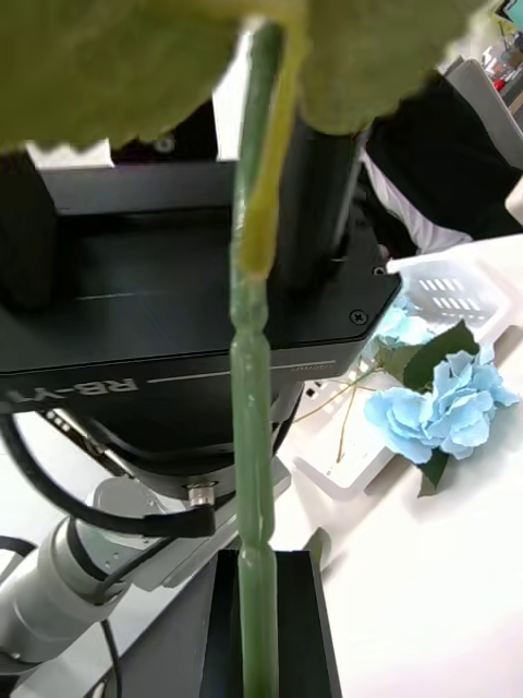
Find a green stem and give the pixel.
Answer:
(251, 436)

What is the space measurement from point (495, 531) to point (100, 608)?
34.1cm

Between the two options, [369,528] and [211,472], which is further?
[369,528]

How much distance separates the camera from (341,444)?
2.319 feet

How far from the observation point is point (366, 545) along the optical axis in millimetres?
512

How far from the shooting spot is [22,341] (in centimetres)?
9.8

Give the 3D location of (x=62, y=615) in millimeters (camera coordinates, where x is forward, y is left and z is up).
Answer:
(281, 128, -176)

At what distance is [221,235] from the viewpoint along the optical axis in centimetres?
11.2

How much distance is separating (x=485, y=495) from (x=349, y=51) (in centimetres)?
45.7

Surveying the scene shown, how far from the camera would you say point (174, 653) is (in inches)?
88.68

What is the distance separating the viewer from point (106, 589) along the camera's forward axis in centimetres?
26.7

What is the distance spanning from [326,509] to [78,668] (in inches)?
117.00

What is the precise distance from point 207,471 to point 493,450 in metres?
0.41

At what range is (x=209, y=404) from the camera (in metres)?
0.12

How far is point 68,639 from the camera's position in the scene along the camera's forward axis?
296mm

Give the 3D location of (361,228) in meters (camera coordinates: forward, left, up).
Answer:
(0.121, -0.030, 0.035)

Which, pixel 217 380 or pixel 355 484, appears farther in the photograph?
pixel 355 484

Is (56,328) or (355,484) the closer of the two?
(56,328)
